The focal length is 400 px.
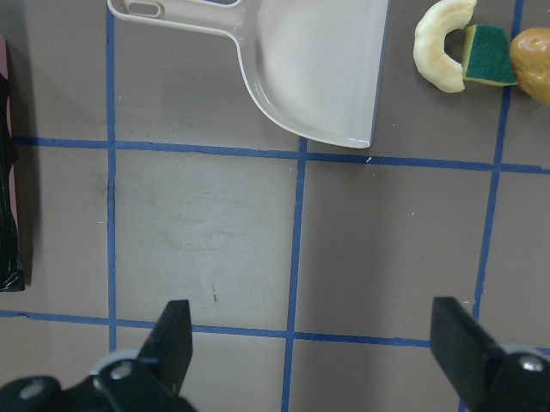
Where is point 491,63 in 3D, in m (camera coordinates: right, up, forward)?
(0.233, 0.157, 0.444)

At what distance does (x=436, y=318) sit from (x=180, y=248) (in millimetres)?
426

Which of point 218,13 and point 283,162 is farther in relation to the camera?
point 283,162

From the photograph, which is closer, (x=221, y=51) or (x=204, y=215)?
(x=221, y=51)

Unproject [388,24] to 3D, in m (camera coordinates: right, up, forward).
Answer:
(0.124, 0.211, 0.469)

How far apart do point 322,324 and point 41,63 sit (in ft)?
1.583

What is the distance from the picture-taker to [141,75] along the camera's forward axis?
19.23 inches

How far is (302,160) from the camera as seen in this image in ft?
1.632

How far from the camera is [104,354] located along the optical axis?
549 mm

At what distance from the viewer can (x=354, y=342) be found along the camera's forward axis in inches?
20.96

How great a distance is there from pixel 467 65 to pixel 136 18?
0.354 m

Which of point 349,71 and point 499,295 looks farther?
point 499,295

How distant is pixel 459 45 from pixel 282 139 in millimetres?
235

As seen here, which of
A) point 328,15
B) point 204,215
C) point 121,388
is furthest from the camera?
point 204,215

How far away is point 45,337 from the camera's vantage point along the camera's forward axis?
21.58 inches

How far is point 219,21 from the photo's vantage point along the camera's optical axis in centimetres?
41.9

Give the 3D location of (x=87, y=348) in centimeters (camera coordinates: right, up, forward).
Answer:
(-26.6, -19.6, 54.8)

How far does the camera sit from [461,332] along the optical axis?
0.119m

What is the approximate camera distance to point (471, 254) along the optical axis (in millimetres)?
508

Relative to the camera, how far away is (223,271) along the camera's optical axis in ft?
1.718

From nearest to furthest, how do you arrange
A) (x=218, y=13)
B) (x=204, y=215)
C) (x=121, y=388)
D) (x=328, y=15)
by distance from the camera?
(x=121, y=388) < (x=218, y=13) < (x=328, y=15) < (x=204, y=215)

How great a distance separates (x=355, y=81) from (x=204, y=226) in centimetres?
25.9

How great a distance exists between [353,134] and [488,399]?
1.376 ft
